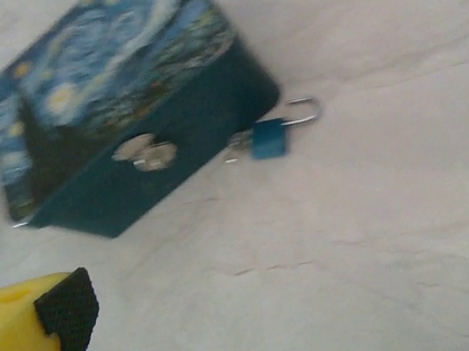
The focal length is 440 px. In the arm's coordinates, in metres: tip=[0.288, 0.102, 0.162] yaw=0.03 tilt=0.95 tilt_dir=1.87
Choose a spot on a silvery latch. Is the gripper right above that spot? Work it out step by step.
Silvery latch: pixel (144, 153)
Where the gripper would land: (410, 316)
Error right in the image ≈ -0.139 m
Error up in the image ≈ 0.091 m
Image right, in the arm's axes = (cos(yaw), sin(yaw)) = (cos(0.03), sin(0.03)) = (1.000, 0.030)
Image up, in the arm's axes = (-sin(yaw), cos(yaw)) = (-0.030, 1.000)
Move = error right × image right + error up × image up = -0.139 × (1.000, 0.030) + 0.091 × (-0.030, 1.000) = (-0.142, 0.087) m
Goal = tip + move = (0.288, 0.102) + (-0.142, 0.087) = (0.146, 0.189) m
Length of the move = √((-0.142)² + 0.087²) = 0.167 m
Lined up (within 0.02 m)? 0.167 ≥ 0.02, so no
